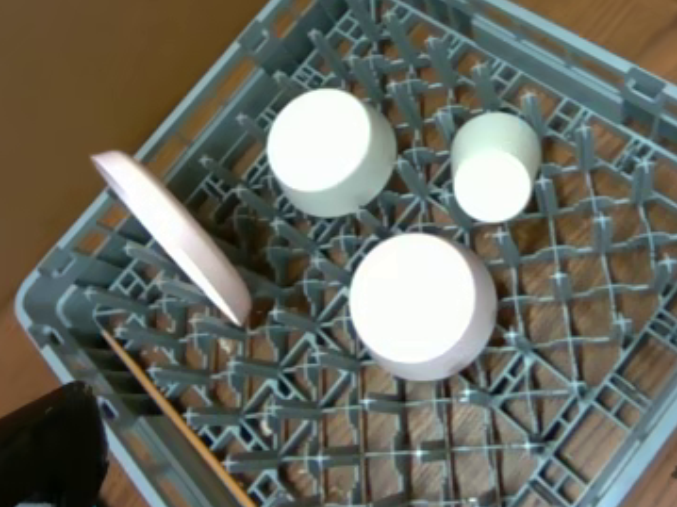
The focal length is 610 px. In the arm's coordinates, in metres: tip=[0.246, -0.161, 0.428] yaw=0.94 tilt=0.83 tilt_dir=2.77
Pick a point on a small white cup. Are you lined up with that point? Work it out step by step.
Small white cup: at (332, 146)
Spot straight below the gripper: (543, 424)
Gap right in the picture ≈ -0.156 m
Gap up in the picture ≈ 0.224 m
Picture right, in the arm's axes = (cos(yaw), sin(yaw)) = (cos(0.94), sin(0.94)) = (0.590, 0.808)
Picture up, in the arm's axes = (-sin(yaw), cos(yaw)) = (-0.808, 0.590)
Move = gap right × picture right + gap up × picture up = -0.156 × (0.590, 0.808) + 0.224 × (-0.808, 0.590) = (-0.273, 0.006) m
Goal = tip + move = (0.246, -0.161) + (-0.273, 0.006) = (-0.027, -0.155) m
Length of the move = √((-0.273)² + 0.006²) = 0.273 m
Lined up (within 0.02 m)? 0.273 ≥ 0.02, so no
